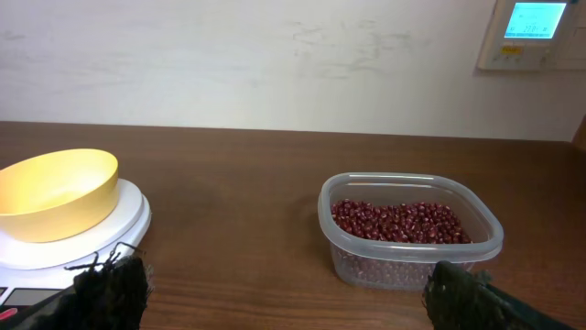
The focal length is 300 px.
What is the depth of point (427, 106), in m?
0.594
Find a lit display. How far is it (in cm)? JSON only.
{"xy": [534, 26], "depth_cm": 50.8}
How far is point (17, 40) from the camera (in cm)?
55.8
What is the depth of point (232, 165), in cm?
49.8
